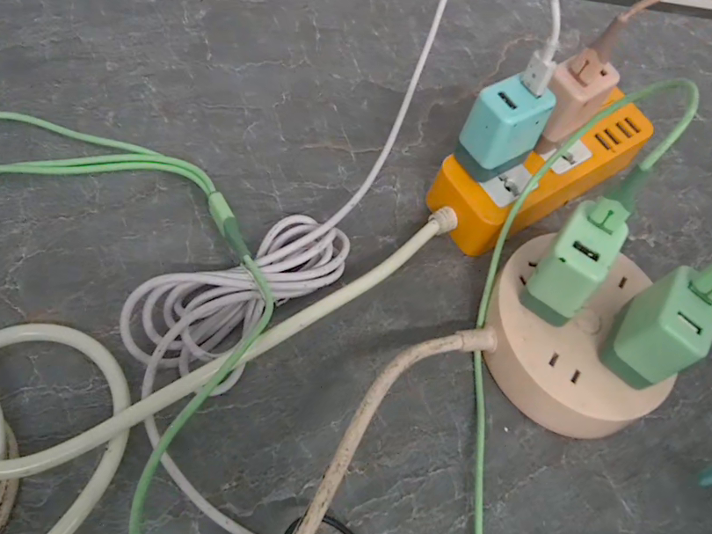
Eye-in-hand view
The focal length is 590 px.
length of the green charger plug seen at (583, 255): 6.2 cm
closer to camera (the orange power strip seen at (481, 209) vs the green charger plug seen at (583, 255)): the green charger plug
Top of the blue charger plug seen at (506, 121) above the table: 7.6 cm
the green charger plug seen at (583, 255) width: 2.7 cm
